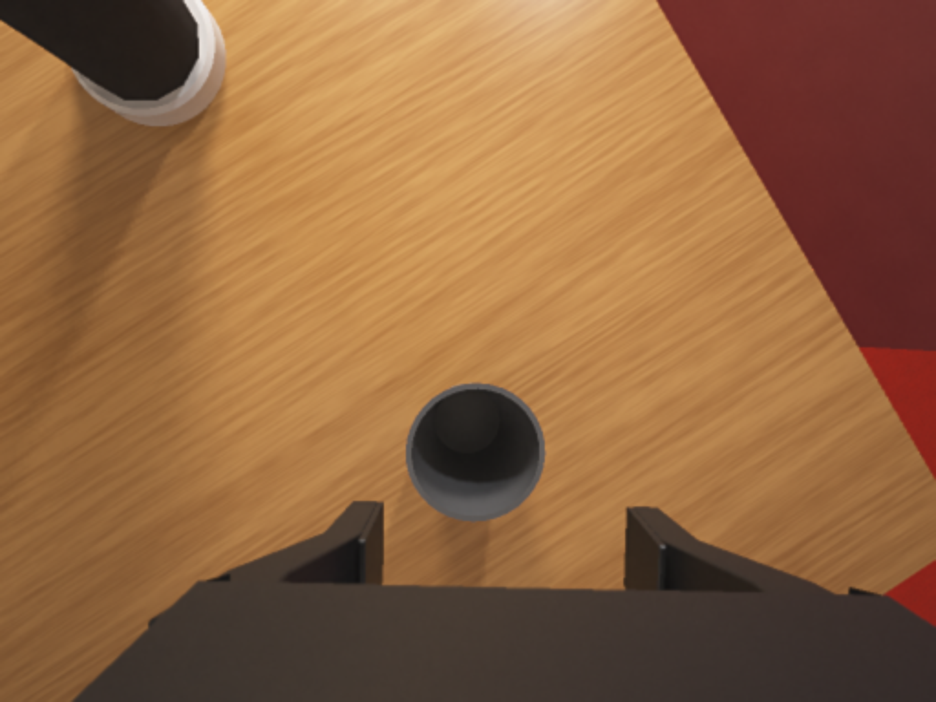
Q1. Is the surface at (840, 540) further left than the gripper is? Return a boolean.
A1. false

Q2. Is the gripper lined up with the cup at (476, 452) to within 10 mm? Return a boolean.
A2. false

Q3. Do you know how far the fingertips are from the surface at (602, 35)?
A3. 349 mm, roughly.

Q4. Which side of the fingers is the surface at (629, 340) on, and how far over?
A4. It comes to 102 mm to the right.

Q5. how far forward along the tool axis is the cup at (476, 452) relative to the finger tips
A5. Something like 216 mm.

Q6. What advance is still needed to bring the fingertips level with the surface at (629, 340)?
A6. That'd be 228 mm.

